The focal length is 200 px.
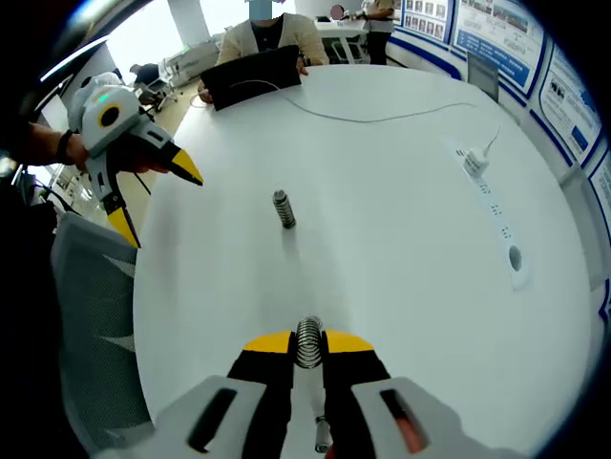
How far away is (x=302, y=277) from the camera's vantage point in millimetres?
212

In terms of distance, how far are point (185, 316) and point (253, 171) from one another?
0.224m

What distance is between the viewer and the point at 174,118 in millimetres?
2001

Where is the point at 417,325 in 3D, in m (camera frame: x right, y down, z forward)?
(0.116, 0.095, 0.178)

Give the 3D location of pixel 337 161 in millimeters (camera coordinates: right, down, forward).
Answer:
(41, -111, 277)

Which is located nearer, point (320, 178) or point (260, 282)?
point (260, 282)

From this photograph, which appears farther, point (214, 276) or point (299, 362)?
point (214, 276)

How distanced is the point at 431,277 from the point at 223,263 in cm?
24.5

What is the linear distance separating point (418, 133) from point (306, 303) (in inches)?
13.70

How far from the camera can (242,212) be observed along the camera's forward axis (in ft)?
0.831

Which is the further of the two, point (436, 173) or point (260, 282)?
point (436, 173)

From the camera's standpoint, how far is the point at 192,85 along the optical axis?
261.3 centimetres

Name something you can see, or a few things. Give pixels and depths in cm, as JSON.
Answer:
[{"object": "coiled spring", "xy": [307, 340], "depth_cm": 10.4}]

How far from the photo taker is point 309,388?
0.162m

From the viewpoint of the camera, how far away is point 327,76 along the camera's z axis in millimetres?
425

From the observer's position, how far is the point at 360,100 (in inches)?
13.92

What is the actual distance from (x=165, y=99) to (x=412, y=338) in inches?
173.45

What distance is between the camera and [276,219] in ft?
0.802
